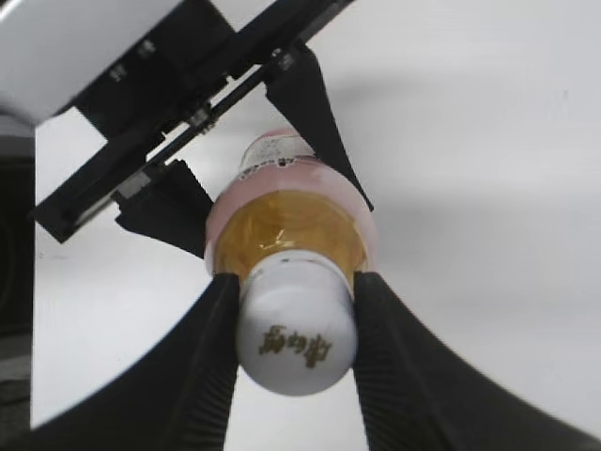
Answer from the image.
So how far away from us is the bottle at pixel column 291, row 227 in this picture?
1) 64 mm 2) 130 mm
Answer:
2
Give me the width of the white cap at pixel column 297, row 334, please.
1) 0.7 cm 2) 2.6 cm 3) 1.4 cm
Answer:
2
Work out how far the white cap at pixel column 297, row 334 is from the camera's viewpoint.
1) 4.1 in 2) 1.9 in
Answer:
1
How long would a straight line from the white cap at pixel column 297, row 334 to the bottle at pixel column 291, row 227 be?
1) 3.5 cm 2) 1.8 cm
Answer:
1
